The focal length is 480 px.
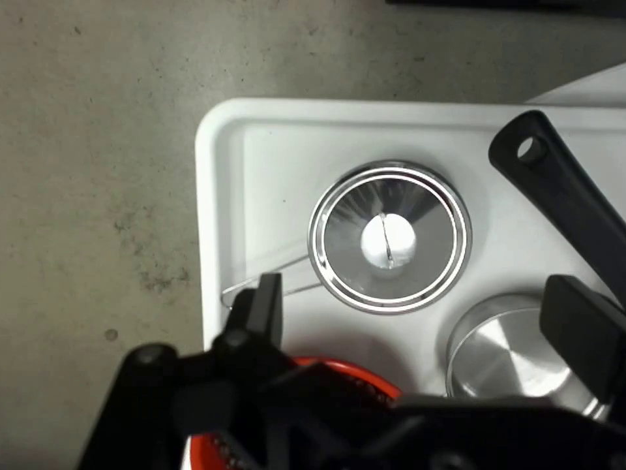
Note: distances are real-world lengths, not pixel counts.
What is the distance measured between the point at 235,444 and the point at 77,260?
1.25 metres

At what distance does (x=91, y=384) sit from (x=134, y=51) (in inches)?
34.51

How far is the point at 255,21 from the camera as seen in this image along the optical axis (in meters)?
1.01

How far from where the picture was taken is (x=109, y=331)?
126.4cm

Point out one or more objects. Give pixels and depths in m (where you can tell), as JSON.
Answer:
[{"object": "bowl", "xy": [352, 369]}, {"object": "small steel pot", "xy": [503, 353], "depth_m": 0.321}, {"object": "black pan handle", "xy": [593, 209], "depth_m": 0.224}, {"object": "round shiny metal lid", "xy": [387, 281], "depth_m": 0.303}]

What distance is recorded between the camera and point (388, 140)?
303 mm

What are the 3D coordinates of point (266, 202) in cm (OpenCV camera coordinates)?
(-3.2, -2.2, 32.6)

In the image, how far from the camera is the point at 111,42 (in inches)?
41.88

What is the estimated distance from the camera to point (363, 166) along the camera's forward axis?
28.8 centimetres

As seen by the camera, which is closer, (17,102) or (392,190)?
(392,190)

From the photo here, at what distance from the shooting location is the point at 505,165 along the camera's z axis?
0.739ft

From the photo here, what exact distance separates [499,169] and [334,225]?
0.11 meters

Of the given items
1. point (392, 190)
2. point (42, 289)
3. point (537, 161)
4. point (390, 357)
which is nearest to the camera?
point (537, 161)

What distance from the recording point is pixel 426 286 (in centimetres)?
30.0

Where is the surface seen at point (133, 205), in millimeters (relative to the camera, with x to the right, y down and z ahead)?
(-434, -70, 1162)

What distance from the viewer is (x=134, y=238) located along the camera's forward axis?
1184 millimetres

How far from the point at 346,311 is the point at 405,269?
61 mm

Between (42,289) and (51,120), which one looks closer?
(51,120)
